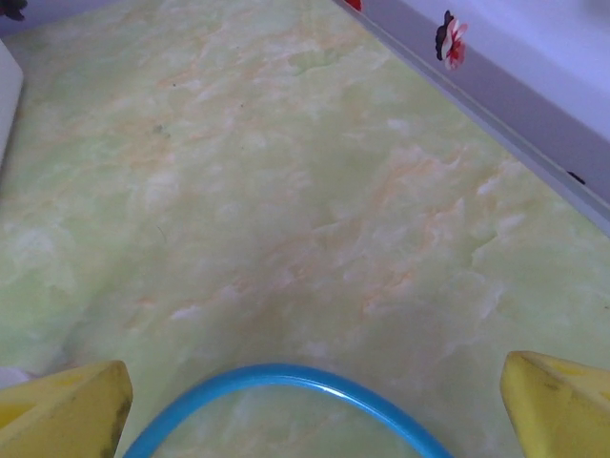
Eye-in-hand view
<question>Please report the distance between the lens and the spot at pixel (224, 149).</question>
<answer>That's 24.8 cm.</answer>
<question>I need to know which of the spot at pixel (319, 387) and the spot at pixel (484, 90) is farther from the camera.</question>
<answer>It's the spot at pixel (484, 90).</answer>
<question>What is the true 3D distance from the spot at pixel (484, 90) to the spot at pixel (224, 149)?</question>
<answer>Estimated: 22.4 cm.</answer>
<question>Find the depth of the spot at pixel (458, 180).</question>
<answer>It's roughly 21.8 cm from the lens.</answer>
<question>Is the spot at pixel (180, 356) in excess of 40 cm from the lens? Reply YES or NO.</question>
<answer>NO</answer>
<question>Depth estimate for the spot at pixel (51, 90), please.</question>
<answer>The spot at pixel (51, 90) sits about 30.2 cm away.</answer>
